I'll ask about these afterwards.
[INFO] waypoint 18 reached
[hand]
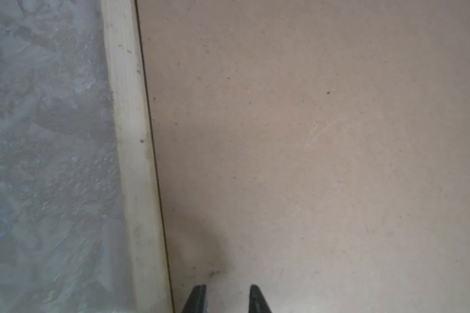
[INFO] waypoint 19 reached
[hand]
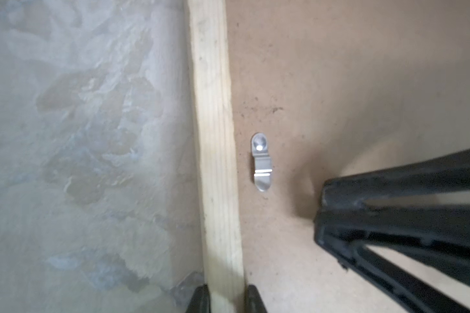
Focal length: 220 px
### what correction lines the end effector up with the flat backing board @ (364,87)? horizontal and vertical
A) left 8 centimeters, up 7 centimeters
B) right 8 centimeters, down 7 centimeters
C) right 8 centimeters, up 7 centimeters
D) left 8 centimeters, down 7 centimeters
C)

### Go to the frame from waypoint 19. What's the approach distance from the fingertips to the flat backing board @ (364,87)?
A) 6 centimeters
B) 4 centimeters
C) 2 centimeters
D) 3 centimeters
A)

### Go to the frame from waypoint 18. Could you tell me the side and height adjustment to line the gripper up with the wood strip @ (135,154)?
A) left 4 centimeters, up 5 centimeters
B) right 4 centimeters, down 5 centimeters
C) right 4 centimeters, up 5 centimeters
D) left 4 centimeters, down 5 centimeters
A)

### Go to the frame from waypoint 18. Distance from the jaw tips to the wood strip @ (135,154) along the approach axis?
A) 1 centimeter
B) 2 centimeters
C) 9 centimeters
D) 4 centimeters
D)

